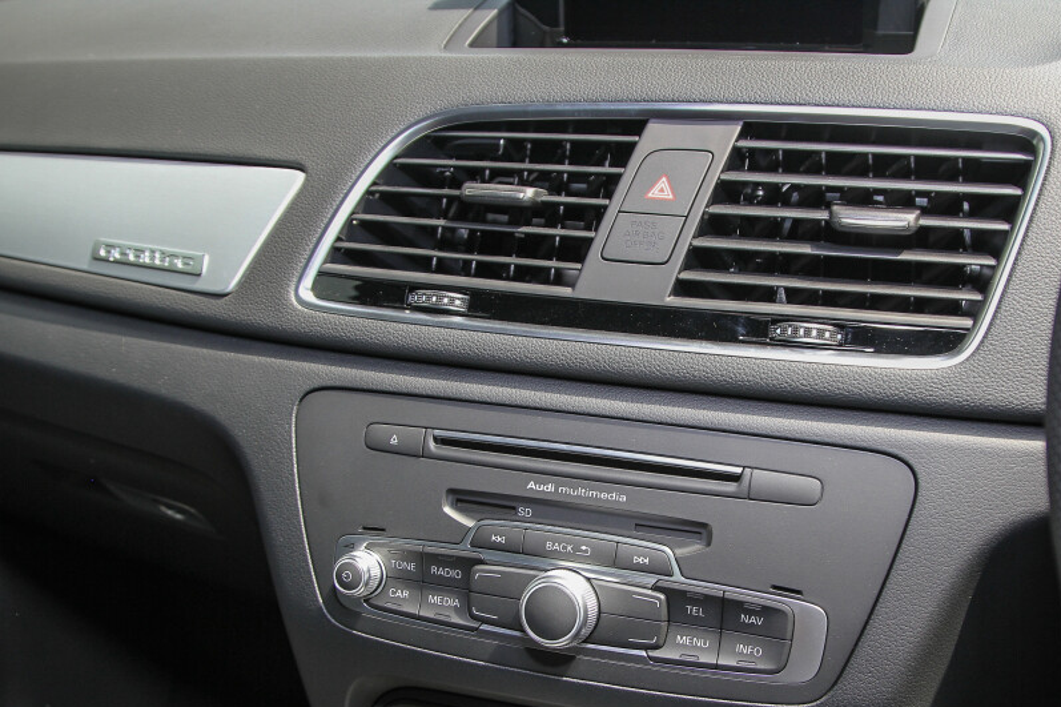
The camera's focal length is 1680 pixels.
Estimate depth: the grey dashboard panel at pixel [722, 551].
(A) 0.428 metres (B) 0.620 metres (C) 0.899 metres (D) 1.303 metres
B
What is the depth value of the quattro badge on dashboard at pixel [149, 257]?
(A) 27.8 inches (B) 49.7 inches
A
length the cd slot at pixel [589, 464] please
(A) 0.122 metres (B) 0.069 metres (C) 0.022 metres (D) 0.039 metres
A
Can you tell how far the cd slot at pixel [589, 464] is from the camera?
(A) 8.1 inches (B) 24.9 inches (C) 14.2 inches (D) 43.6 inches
B
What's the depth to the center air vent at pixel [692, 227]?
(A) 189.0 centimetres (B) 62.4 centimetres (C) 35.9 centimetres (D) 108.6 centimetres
B
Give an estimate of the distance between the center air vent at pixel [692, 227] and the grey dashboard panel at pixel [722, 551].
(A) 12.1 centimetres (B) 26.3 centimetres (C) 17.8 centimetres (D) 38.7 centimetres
A
